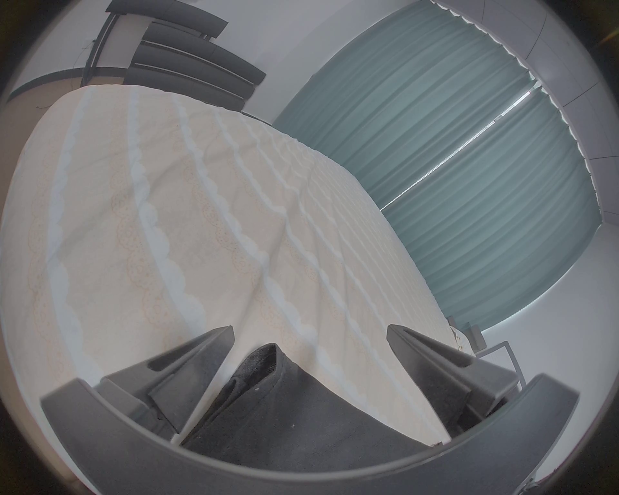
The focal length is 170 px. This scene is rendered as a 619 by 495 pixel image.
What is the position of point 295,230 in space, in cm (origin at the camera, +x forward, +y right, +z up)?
(23.4, -1.9, 2.4)

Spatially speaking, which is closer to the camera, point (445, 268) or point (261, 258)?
point (261, 258)

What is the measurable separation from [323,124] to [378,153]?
0.69 m

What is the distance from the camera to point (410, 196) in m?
1.30

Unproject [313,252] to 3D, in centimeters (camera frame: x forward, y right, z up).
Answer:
(23.5, 0.6, -0.6)

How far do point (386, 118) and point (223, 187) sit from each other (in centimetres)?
173.7

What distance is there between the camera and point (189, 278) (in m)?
0.10

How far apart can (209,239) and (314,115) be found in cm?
205.4

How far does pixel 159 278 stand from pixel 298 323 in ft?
0.41

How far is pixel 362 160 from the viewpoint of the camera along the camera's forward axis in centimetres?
141.8

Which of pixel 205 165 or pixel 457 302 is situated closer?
pixel 205 165

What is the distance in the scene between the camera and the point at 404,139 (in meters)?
1.20

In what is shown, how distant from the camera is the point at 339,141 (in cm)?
148.8

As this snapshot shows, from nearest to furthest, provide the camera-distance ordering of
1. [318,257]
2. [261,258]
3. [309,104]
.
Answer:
[261,258] < [318,257] < [309,104]

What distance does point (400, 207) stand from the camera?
135.6cm

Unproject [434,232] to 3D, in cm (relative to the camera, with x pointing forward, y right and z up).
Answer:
(126.6, 110.7, 13.7)

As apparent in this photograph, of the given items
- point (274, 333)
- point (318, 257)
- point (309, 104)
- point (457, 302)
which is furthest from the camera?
point (309, 104)

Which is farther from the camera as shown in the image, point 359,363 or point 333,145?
point 333,145

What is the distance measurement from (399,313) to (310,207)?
31.8 cm

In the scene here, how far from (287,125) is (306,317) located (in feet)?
7.43

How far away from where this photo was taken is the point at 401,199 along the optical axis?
4.395ft

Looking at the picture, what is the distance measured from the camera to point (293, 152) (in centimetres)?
42.3

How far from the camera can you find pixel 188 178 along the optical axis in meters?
0.15
